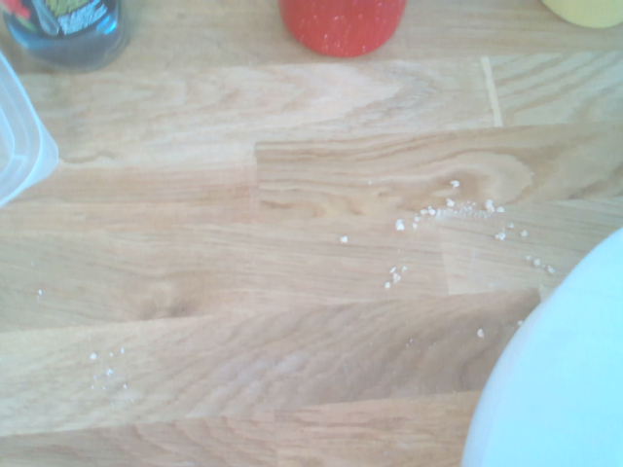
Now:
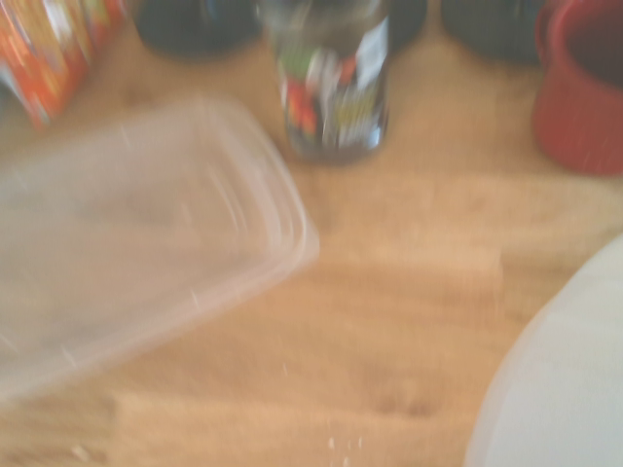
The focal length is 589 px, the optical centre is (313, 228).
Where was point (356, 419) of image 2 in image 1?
[117, 329]
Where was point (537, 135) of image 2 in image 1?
[285, 18]
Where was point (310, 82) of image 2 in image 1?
out of view
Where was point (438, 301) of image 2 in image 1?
[195, 200]
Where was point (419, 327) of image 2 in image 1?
[176, 229]
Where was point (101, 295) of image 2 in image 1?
out of view
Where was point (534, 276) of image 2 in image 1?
[287, 163]
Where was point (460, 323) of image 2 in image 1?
[218, 219]
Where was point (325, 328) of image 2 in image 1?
[78, 244]
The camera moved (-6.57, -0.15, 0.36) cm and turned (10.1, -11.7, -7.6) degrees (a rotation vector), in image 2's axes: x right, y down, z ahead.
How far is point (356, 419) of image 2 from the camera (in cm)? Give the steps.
Match in image 1: (117, 329)
Lens distortion: small
Corrected for the turn = (117, 329) rotated by (-10.1, 11.7, 7.6) degrees = (220, 413)
Disparity in x = 220 - 356 = -136 px
Pixels from centre = 220 - 313 = -93 px
Depth = (focal length × move right - pixels from centre × move ahead) / disparity = (589 × (-6.57) - (-93) × 0.36) / (-136) = (-3869.73 - (-33.48)) / (-136) = -3836.25 / (-136) = 28.2 cm
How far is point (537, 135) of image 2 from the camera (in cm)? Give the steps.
Match in image 1: (285, 18)
Lens distortion: small
Corrected for the turn = (285, 18) rotated by (-10.1, 11.7, 7.6) degrees = (425, 133)
Disparity in x = 425 - 537 = -112 px
Pixels from centre = 425 - 313 = 112 px
Depth = (focal length × move right - pixels from centre × move ahead) / disparity = (589 × (-6.57) - 112 × 0.36) / (-112) = (-3869.73 - 40.32) / (-112) = -3910.05 / (-112) = 34.9 cm
